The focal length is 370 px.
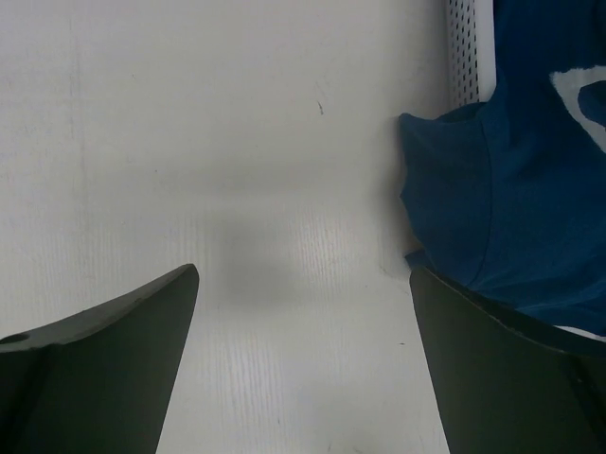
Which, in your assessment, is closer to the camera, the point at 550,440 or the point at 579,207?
the point at 550,440

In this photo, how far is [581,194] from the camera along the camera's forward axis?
255 mm

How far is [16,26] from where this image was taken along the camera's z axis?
315 millimetres

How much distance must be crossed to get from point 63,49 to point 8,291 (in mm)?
216

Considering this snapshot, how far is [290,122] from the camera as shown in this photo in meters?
0.351

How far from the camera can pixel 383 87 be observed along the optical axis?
0.365 metres

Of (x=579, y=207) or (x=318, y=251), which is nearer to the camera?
(x=579, y=207)

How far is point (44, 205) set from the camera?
0.318m

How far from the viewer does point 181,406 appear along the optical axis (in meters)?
0.334

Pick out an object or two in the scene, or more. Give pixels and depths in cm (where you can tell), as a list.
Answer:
- basket (470, 47)
- navy shirt (492, 188): 25.5 cm

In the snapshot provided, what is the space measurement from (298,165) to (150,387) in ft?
0.888

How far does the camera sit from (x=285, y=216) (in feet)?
1.146

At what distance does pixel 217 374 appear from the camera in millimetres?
339

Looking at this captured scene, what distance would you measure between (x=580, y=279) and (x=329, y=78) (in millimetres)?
276

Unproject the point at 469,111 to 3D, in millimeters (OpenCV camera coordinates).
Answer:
(126, -92, 279)

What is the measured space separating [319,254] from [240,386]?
0.468 feet

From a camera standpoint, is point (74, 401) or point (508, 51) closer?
point (74, 401)

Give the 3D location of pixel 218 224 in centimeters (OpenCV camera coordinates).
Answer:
(-7.9, -0.7, 34.0)
